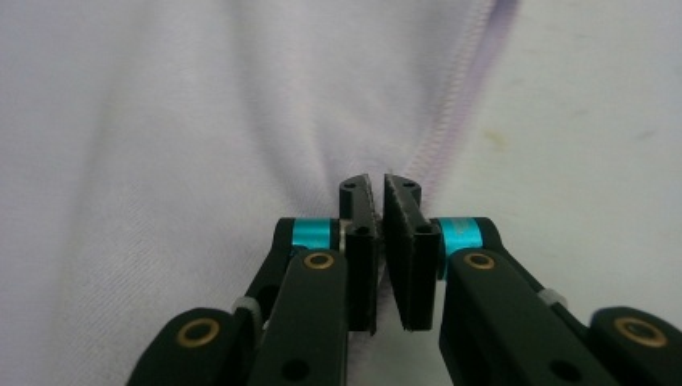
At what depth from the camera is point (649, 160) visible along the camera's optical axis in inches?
4.84

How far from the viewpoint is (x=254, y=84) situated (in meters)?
0.15

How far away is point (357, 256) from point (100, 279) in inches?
3.54

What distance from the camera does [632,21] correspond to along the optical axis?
160mm

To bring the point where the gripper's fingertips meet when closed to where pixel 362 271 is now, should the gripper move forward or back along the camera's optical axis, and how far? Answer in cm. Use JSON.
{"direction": "back", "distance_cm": 3.6}

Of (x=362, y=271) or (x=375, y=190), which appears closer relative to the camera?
(x=362, y=271)

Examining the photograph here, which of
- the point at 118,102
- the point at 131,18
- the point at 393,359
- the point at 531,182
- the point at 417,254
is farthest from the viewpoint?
the point at 131,18

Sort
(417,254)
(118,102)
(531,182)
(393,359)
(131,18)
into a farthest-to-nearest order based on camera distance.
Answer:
(131,18)
(118,102)
(531,182)
(393,359)
(417,254)

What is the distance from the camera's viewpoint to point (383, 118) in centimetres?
13.9

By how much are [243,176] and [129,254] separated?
46 millimetres

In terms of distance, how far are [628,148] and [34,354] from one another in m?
0.20

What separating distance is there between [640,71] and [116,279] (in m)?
0.21

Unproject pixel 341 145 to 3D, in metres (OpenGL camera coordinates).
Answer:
(0.000, 0.018, -0.133)

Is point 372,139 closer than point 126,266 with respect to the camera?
No

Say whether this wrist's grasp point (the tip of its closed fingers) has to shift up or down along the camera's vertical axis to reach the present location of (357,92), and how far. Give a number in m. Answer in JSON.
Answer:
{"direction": "up", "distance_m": 0.048}

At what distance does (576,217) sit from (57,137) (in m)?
0.20

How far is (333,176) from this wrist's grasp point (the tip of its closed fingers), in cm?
2.0

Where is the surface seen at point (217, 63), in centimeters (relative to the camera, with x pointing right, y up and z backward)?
(-5.7, 6.0, -16.1)

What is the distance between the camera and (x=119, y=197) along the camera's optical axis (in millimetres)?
128

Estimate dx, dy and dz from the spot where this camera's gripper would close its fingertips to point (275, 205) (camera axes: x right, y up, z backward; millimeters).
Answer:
(-31, 2, -10)

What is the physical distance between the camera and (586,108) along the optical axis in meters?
0.14

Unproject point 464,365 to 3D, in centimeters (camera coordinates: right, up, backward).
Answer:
(2.3, -3.2, -6.5)

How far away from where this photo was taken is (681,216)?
0.367 feet

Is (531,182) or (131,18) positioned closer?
(531,182)

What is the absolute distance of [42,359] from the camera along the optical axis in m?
0.10

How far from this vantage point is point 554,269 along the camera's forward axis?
0.346ft

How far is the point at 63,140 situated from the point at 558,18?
22.6 cm
